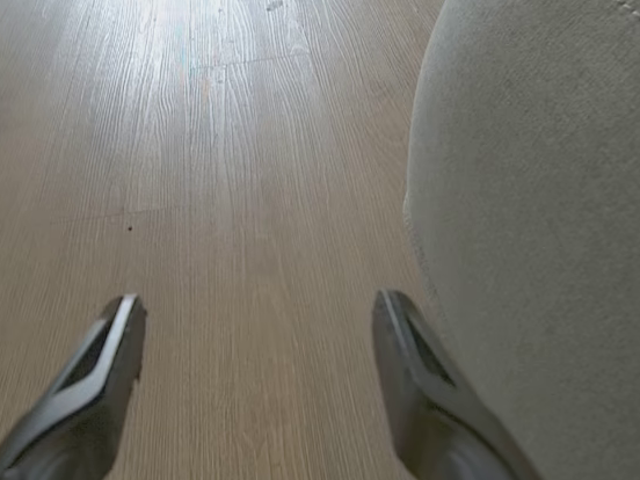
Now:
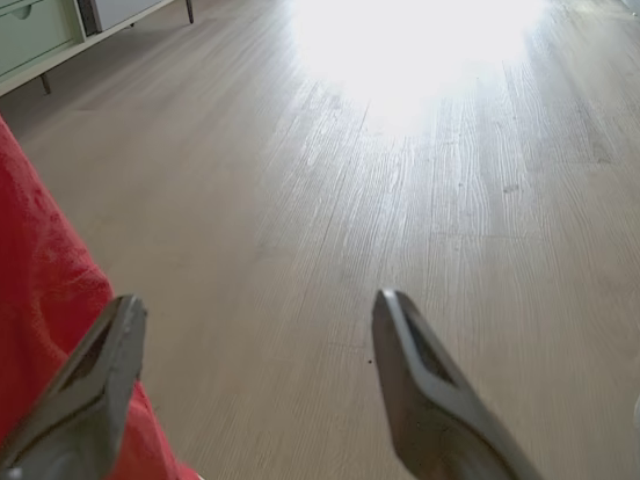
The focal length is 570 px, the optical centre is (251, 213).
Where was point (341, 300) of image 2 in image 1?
[91, 166]
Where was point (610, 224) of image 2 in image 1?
[376, 22]
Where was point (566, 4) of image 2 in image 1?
out of view
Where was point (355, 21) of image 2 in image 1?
out of view
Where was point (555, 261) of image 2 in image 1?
[324, 70]
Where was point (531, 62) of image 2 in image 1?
out of view
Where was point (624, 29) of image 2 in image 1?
out of view
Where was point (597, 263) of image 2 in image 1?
[366, 64]
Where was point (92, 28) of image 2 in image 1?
out of view
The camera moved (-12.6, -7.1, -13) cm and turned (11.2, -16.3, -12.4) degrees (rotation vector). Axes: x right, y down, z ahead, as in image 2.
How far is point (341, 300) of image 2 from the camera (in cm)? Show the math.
Same point in image 1: (91, 166)
Lens distortion: small
Corrected for the turn = (91, 166) rotated by (-11.2, 16.3, 12.4) degrees = (258, 262)
Shift in x = 258 - 341 = -83 px
Pixels from centre = 258 - 251 = 7 px
Depth = (focal length * move right - pixels from centre * move ahead) / shift = (570 * (-12.6) - 7 * (-13)) / (-83) = (-7182 - (-91)) / (-83) = -7091 / (-83) = 85.4 cm
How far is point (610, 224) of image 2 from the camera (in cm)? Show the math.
Same point in image 1: (376, 22)
Lens distortion: small
Corrected for the turn = (376, 22) rotated by (-11.2, 16.3, 12.4) degrees = (583, 176)
Shift in y = 176 - 224 = -48 px
Pixels from centre = 176 - 213 = -37 px
Depth = (focal length * move down - pixels from centre * move ahead) / shift = (570 * (-7.1) - (-37) * (-13)) / (-48) = (-4047 - 481) / (-48) = -4528 / (-48) = 94.3 cm
